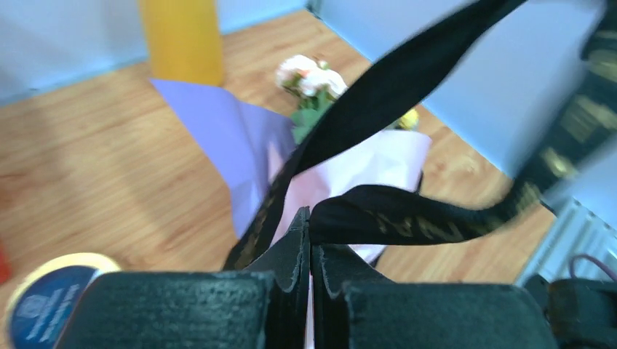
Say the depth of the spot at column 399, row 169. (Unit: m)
0.447
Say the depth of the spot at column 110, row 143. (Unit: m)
0.476
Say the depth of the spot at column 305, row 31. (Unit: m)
0.724
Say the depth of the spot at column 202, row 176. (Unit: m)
0.476
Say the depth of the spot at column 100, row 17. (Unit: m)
0.511
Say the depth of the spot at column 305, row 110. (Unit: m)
0.476
